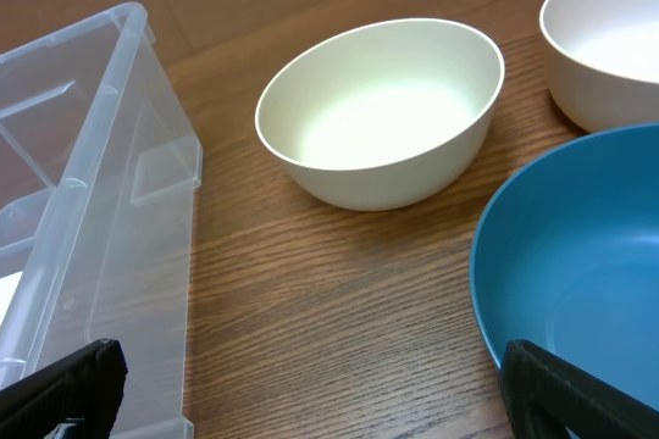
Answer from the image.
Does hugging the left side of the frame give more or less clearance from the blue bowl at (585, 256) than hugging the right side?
More
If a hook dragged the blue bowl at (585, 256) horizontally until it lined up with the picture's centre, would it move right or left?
Left
